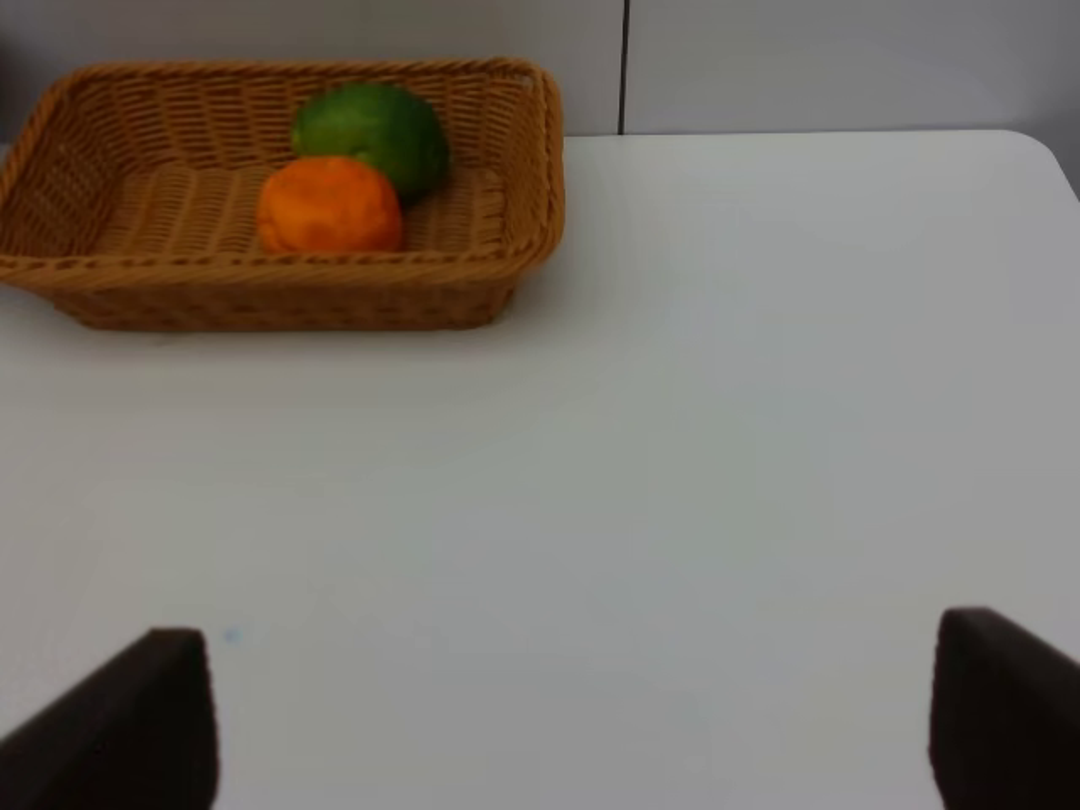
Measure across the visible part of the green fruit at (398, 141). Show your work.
True size ≈ 8.6 cm
Edge pixels: (308, 103), (447, 163)
Apparent size = √((447 - 308)² + (163 - 103)²) = 151 px
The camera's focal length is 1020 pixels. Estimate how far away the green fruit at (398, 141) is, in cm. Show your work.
Depth = focal length · true size / apparent size = 1020 · 8.6 / 151 = 58.1 cm
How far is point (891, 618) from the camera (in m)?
0.44
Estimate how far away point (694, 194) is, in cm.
64.9
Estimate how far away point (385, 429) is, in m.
0.51
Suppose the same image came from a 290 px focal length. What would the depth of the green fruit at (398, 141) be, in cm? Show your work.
Depth = focal length · true size / apparent size = 290 · 8.6 / 151 = 16.5 cm
